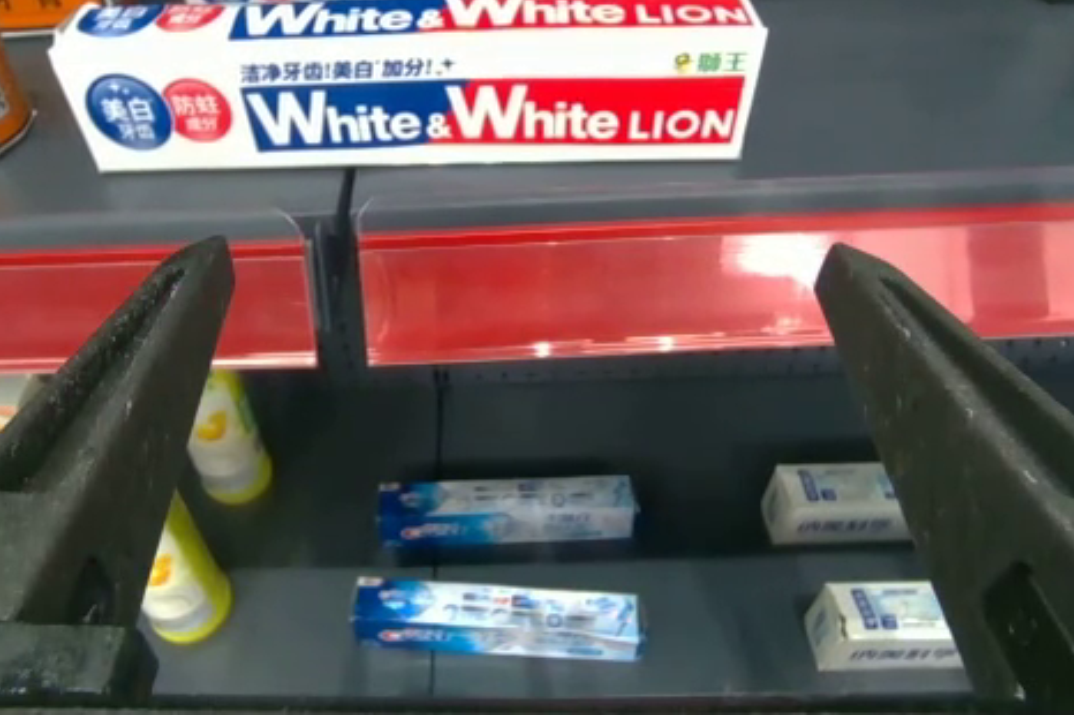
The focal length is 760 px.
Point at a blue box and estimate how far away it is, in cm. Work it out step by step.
Location: (462, 619)
Endpoints: (353, 610), (642, 630)
Span in pixels = sqrt((642 - 353)^2 + (630 - 610)^2) = 290 px
True span: about 20.5 cm
Depth = focal length * true span / span in pixels = 760 * 20.5 / 290 = 53.7 cm
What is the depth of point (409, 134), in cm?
23.4
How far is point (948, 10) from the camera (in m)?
0.318
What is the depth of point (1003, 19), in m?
0.310
